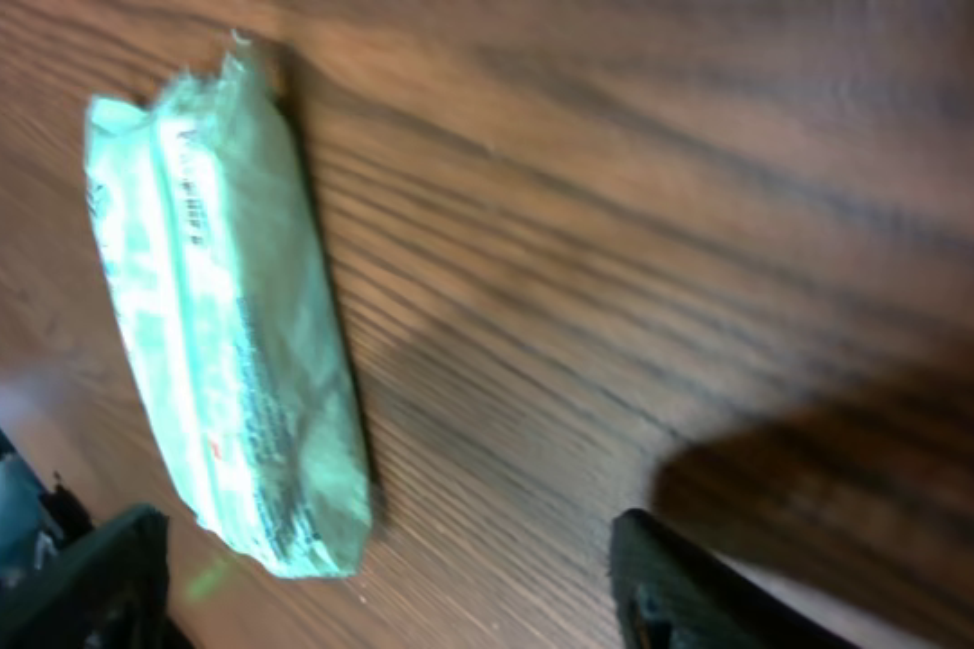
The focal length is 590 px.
Counting only the direction the gripper points, the teal packet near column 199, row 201 is ahead of the jaw tips by 1.6 in.
The horizontal offset in the image from the tool tip to the teal packet is 1.6 in left.
As shown by the wrist cam, the gripper reaches the teal packet in aim by moving up.
